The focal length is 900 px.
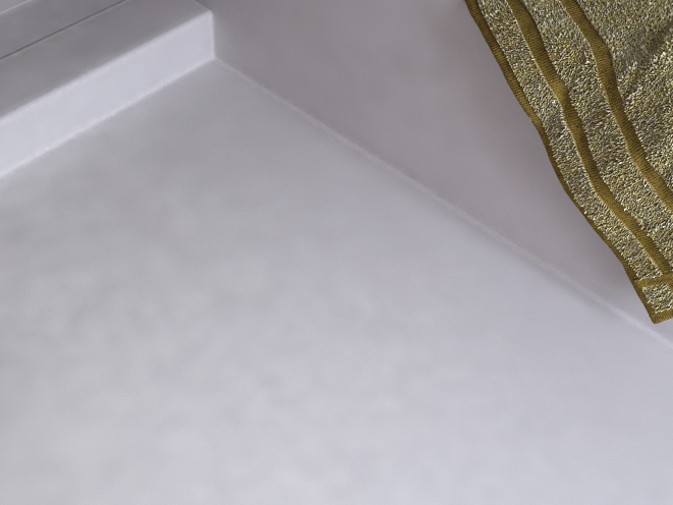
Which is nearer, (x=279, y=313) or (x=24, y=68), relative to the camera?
(x=279, y=313)

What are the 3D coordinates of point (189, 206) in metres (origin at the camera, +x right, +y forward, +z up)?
(-0.29, 1.77, 0.09)

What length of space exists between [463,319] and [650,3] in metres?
0.62

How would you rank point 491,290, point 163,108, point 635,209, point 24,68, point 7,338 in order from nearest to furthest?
1. point 635,209
2. point 7,338
3. point 491,290
4. point 24,68
5. point 163,108

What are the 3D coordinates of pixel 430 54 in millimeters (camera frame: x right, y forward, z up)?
(170, 1624, 360)

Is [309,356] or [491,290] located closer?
[309,356]

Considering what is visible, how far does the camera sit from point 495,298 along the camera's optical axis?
5.45ft

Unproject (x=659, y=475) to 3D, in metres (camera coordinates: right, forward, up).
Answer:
(0.50, 1.44, -0.35)

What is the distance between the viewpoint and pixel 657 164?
1.37 m

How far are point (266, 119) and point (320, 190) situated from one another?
0.81 ft

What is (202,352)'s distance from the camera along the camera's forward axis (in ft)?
5.06

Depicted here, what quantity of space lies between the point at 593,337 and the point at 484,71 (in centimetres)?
51

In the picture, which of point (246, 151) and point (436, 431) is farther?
point (246, 151)

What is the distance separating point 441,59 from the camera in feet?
5.29

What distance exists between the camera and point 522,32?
1.43 m

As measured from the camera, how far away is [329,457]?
4.68 feet

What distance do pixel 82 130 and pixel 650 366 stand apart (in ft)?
3.98

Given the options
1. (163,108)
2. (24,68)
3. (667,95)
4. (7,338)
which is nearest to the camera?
(667,95)

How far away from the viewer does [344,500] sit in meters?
1.38

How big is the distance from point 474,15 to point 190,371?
0.76 meters

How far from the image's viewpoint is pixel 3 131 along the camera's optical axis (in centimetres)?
174

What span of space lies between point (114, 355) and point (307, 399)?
1.10 feet

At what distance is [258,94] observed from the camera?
202 cm
